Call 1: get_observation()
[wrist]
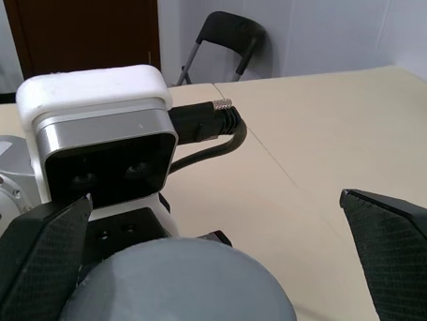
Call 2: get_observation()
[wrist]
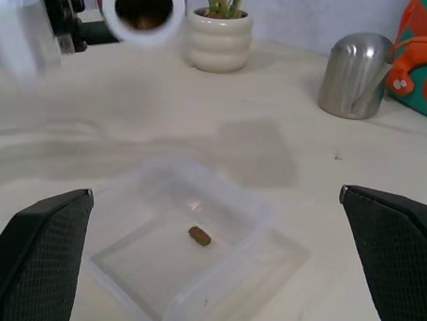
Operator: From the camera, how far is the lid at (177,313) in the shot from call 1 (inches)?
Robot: About 2.9 in from the camera.
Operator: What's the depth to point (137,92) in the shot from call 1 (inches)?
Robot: The depth is 4.6 in.
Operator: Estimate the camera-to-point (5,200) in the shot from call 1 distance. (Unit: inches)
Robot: That's 7.4 in.
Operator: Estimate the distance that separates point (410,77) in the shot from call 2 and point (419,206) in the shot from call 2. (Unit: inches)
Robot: It comes to 20.4 in.
